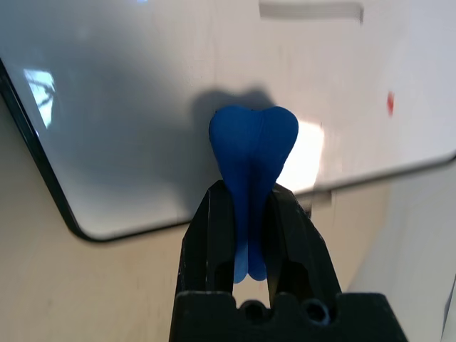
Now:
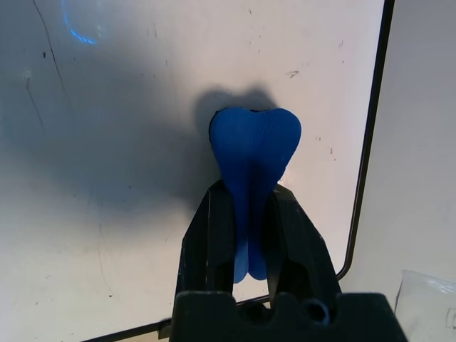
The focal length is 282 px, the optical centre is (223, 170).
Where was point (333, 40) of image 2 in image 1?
out of view
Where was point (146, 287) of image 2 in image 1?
hidden
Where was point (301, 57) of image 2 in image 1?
out of view
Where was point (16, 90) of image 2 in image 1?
out of view
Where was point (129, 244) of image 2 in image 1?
hidden
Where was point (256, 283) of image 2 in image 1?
[350, 164]
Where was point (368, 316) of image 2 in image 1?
on the gripper
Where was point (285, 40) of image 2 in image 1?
out of view
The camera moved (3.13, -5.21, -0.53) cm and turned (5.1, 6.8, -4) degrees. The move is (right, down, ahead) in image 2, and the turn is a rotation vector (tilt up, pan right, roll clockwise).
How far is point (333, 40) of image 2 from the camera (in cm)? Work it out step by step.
Match in image 1: out of view, so can't triangulate
Depth by eye ≈ 13.3 cm
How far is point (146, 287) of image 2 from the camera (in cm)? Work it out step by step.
Match in image 1: hidden, so can't triangulate
Depth by eye ≈ 14.6 cm
